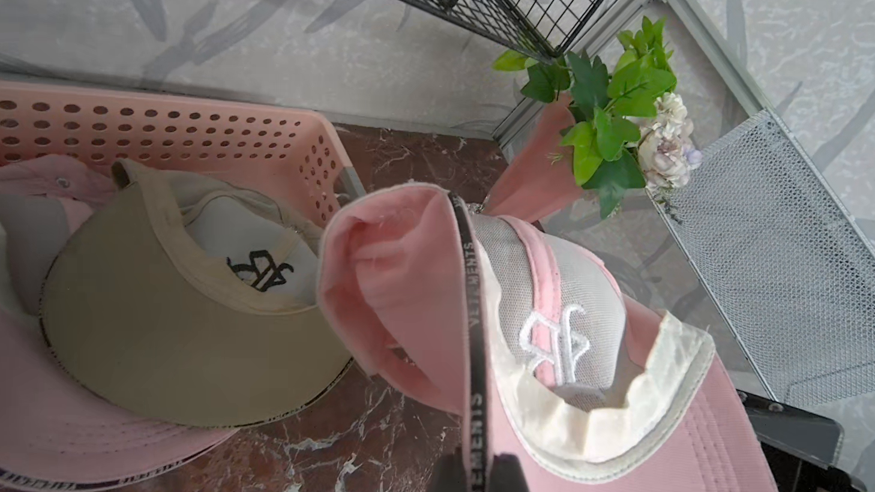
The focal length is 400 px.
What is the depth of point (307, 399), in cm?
23.7
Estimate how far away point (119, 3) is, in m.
0.344
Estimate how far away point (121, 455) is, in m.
0.188
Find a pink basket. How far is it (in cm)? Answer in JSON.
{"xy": [273, 150], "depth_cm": 41.8}
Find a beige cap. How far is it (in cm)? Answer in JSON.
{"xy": [197, 350], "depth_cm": 23.4}
